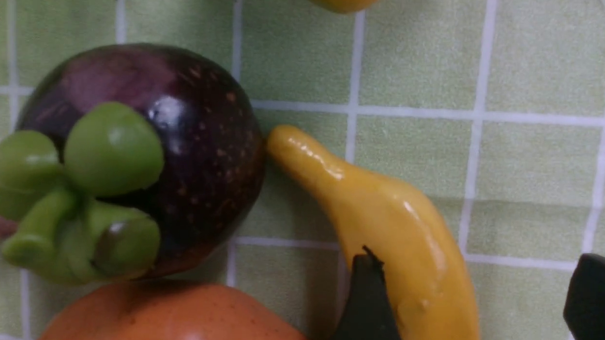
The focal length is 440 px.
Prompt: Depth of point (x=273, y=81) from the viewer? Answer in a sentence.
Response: That's 15.3 cm.

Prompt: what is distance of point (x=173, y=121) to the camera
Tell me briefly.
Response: 10.1 cm, roughly.

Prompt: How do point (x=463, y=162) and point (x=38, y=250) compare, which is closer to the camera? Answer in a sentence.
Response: Point (x=38, y=250) is in front.

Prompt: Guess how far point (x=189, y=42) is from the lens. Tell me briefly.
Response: Depth: 15.6 cm.

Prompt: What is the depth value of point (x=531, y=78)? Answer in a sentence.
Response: I'd estimate 14.0 cm.

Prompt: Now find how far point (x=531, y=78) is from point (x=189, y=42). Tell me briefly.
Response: Looks like 11.5 cm.

